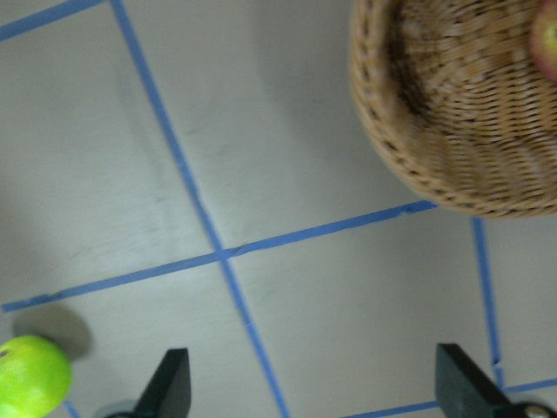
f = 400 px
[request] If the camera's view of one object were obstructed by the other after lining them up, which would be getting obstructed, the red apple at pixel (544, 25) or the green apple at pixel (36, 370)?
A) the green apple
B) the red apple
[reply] A
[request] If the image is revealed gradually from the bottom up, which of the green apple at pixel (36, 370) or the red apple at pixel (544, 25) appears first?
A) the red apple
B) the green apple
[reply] B
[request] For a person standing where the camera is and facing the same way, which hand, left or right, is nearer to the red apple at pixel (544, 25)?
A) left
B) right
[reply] B
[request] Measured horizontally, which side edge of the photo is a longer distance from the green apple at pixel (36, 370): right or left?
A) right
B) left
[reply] A
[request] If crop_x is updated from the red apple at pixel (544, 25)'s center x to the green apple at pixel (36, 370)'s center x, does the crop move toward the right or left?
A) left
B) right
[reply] A
